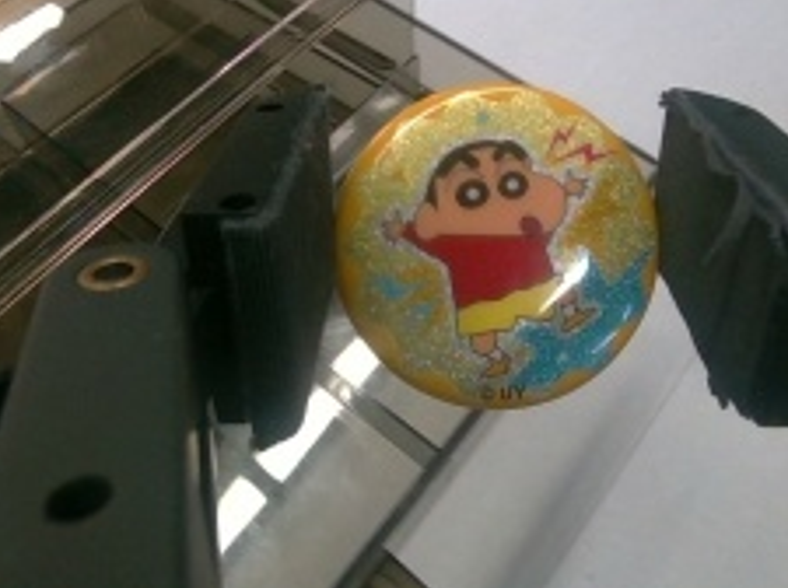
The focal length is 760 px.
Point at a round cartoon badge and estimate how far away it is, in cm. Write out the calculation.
Pixel: (492, 211)
Edges: (495, 85), (495, 407)
Size in pixels = 407 - 85 = 322 px
Physical size ~ 4.0 cm
Distance from the camera = focal length * physical size / size in pixels = 760 * 4.0 / 322 = 9.4 cm
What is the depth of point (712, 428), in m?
0.22
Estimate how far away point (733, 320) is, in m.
0.08
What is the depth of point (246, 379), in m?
0.08
